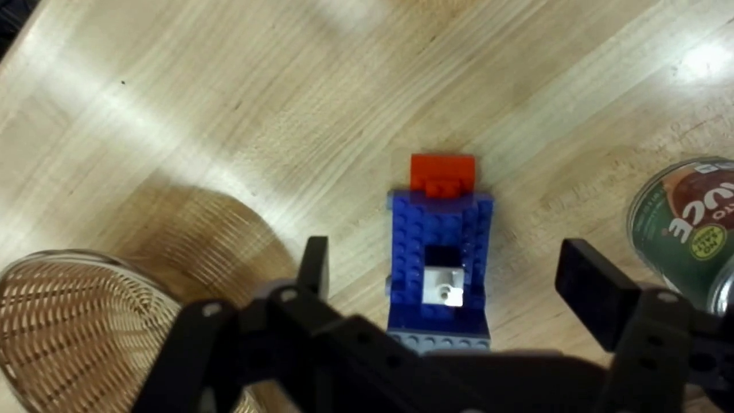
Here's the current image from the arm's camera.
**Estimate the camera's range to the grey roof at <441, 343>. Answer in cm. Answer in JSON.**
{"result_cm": 19.3}

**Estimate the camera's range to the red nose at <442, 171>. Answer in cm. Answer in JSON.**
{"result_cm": 21.0}

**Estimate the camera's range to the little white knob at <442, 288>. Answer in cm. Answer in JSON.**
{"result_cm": 17.3}

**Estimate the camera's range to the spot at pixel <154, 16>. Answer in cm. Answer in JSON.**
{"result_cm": 22.0}

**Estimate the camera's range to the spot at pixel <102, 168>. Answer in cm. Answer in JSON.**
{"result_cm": 25.8}

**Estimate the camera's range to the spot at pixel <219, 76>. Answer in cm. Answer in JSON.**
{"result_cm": 22.6}

